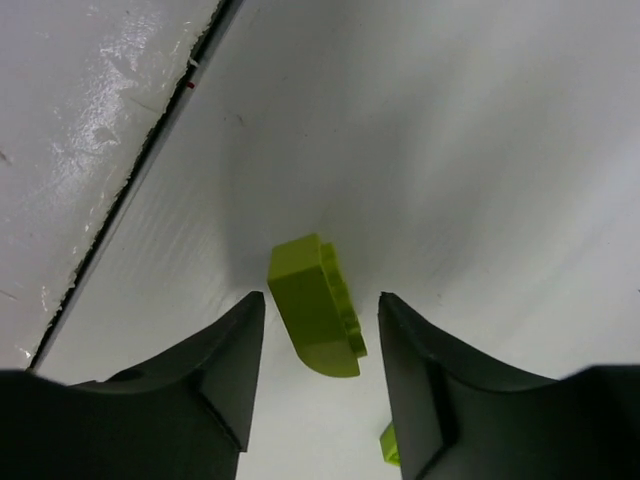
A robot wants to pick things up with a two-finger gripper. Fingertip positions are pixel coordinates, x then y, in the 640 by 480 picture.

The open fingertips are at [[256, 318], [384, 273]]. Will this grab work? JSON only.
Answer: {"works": true}

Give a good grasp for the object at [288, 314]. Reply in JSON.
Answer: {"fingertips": [[264, 314], [376, 277]]}

